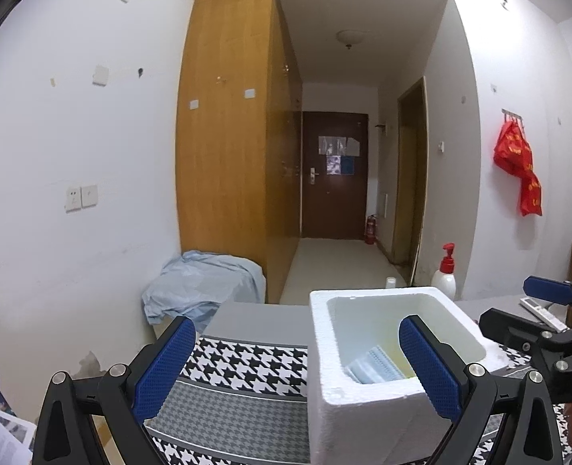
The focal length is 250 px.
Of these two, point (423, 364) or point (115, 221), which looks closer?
point (423, 364)

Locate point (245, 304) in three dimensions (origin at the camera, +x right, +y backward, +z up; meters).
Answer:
(-0.098, -0.577, -0.173)

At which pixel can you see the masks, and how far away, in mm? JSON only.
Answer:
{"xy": [375, 367], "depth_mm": 231}

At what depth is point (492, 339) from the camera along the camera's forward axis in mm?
95

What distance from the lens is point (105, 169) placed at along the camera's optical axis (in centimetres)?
84.3

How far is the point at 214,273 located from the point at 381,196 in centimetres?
289.2

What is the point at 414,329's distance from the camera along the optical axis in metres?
0.091

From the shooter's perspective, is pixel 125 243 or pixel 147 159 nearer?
pixel 125 243

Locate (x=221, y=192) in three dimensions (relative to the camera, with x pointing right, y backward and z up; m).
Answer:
(-0.386, -1.433, 0.239)

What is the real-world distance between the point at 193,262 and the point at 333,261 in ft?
6.406

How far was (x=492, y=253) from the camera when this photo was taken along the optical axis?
116.3 cm

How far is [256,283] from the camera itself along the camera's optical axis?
54.58 inches

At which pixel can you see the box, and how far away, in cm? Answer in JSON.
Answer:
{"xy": [375, 415], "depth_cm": 13.4}

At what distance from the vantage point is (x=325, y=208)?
3901mm

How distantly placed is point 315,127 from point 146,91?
3.023m

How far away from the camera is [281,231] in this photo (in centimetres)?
205.2

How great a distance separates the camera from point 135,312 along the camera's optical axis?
1049mm

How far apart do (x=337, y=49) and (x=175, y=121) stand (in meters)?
2.125

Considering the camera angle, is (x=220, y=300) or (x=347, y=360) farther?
(x=220, y=300)
